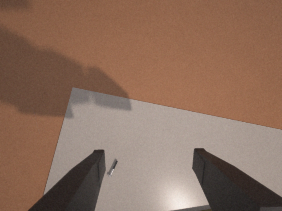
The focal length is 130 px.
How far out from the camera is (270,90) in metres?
0.268

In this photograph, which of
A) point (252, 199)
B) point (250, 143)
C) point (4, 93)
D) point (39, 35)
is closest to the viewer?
point (252, 199)

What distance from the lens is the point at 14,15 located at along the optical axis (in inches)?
7.54

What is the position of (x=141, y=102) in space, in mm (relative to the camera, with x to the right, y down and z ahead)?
(1, -5, 208)

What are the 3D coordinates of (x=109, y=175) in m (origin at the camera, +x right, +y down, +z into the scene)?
(-0.042, 0.092, 0.178)

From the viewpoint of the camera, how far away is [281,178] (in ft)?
0.779

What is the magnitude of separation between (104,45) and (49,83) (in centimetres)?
9.7

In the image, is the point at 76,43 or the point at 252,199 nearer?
the point at 252,199

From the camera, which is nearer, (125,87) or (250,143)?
(125,87)

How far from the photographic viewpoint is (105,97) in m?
0.197

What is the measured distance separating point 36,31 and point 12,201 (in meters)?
0.222

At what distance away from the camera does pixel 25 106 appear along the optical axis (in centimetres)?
17.6

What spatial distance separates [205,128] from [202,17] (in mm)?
213

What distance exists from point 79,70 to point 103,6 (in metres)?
0.120

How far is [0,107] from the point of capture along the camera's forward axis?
0.171m

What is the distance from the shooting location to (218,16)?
0.270 metres

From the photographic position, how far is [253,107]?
0.827 ft
